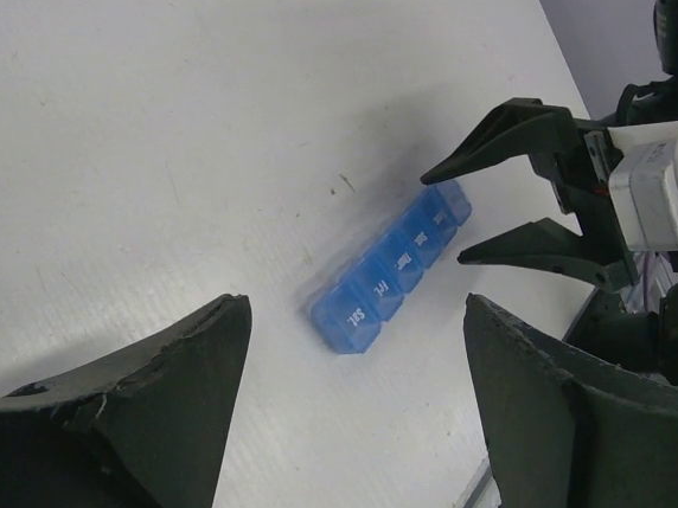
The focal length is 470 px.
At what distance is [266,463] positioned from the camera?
0.244m

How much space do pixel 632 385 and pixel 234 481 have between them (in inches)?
8.18

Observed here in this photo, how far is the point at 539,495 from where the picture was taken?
0.085m

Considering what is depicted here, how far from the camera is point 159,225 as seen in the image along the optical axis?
238 millimetres

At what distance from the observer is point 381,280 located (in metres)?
0.293

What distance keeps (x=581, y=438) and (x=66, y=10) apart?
0.282m

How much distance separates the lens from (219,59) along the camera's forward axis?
0.281 meters

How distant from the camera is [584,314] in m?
0.490

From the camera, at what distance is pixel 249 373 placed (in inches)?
9.83

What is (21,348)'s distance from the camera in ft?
0.631

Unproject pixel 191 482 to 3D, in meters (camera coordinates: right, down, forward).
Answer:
(-0.032, 0.050, 0.103)

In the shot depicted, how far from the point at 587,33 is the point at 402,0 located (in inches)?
14.65

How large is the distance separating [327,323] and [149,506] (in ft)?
0.613

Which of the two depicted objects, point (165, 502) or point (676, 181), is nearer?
point (165, 502)

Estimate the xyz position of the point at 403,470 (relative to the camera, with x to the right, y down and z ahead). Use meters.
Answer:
(0.042, 0.140, 0.299)

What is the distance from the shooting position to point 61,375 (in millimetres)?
84

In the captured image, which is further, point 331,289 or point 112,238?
point 331,289

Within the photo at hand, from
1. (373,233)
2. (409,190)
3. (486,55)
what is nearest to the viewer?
(373,233)

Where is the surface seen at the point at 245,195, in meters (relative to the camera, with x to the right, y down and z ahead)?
(-0.054, -0.034, 0.272)

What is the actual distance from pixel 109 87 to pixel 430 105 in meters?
0.264

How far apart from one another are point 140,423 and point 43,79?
0.677ft

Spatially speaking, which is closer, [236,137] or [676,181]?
[676,181]

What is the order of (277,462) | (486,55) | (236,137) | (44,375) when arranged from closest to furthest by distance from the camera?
(44,375) < (277,462) < (236,137) < (486,55)
